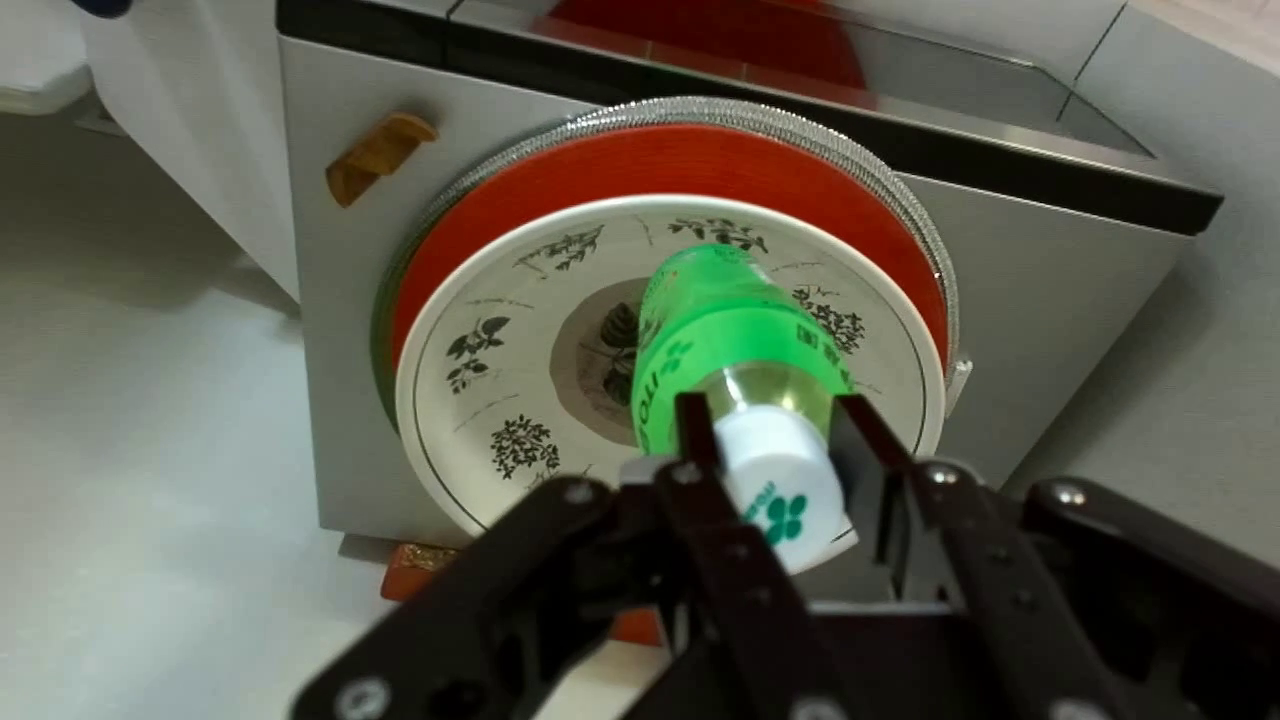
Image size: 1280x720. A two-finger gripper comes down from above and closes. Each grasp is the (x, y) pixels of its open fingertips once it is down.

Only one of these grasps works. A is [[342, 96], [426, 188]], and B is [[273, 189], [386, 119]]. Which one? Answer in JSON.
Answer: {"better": "A", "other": "finger_hits_object"}

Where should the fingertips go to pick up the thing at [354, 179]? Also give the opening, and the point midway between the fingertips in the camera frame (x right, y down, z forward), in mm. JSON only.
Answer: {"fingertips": [[353, 115], [412, 176]], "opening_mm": 44, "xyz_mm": [-147, -122, 416]}

